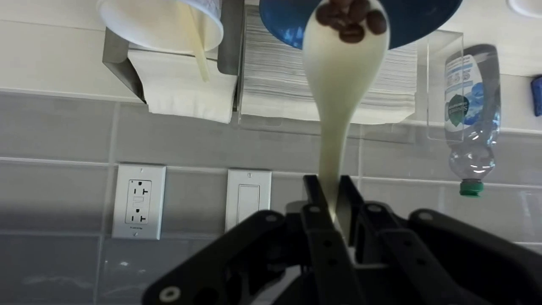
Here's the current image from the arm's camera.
The paper cup at pixel [161, 25] appears at a camera distance of 10 inches.
The distance from the camera to the pale spoon at pixel [335, 88] comes out to 6 inches.
Along the camera's viewing axis, the blue bowl at pixel [410, 20] is 13 inches out.
